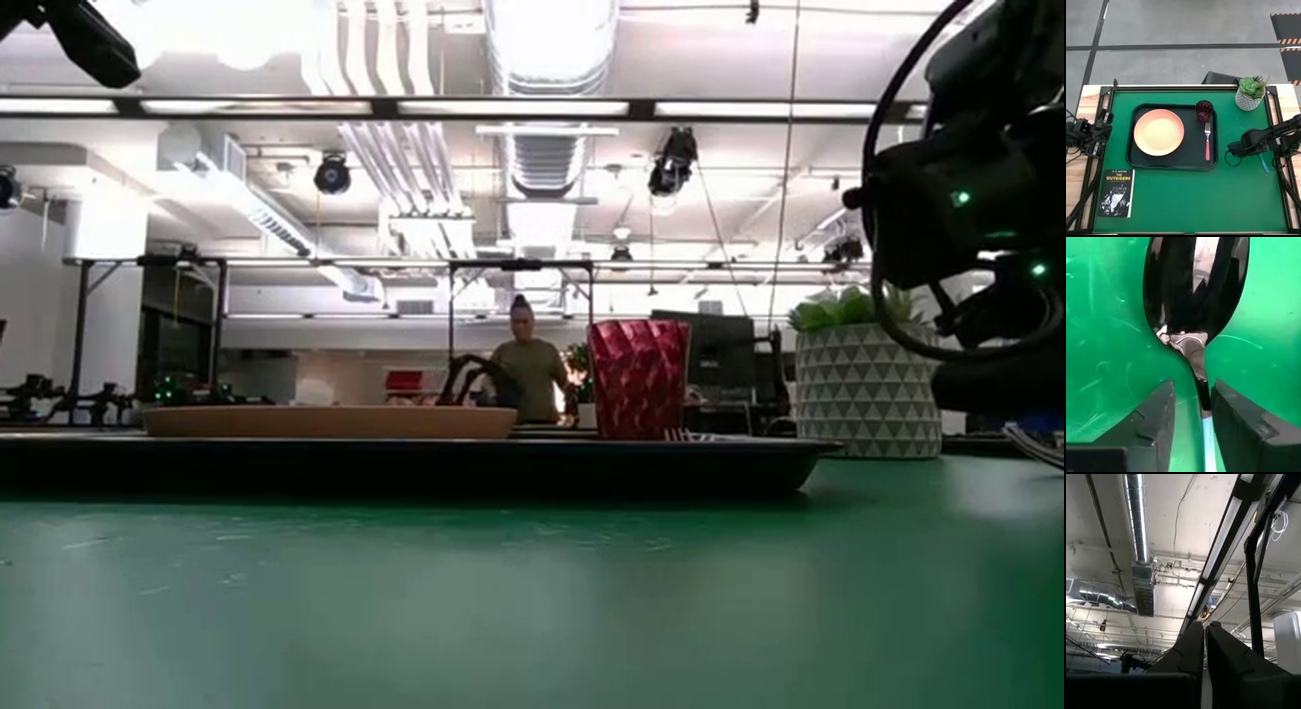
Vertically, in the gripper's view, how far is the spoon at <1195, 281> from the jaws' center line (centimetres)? 4.9 up
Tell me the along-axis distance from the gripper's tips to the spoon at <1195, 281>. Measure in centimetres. 0.7
